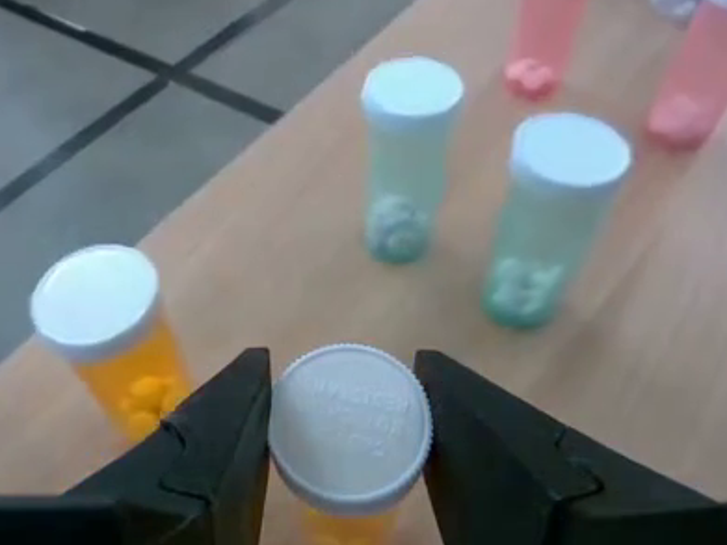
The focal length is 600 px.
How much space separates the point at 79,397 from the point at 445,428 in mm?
124

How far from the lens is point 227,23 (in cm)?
210.7

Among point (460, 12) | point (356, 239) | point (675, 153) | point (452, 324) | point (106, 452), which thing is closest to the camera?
point (106, 452)

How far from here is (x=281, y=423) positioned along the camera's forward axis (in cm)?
9.4

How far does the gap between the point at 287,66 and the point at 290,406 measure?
1985 millimetres

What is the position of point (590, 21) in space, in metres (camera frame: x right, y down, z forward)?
(0.102, -0.114, 0.286)

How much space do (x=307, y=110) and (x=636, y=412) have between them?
16.3 centimetres

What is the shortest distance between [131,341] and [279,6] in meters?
2.301

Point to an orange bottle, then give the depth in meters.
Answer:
(346,441), 0.092 meters

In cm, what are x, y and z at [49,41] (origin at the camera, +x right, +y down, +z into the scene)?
(-113.0, -83.2, 205.2)

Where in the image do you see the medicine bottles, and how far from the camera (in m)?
(555,214), 0.149 m

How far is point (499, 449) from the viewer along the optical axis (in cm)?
7.4

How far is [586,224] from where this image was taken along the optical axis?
15.2 cm

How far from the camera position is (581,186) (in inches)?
5.49

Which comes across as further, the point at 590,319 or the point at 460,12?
the point at 460,12

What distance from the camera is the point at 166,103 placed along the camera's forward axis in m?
1.824

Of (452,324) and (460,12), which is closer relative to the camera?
(452,324)

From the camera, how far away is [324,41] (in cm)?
202.5

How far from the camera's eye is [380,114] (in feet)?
0.515
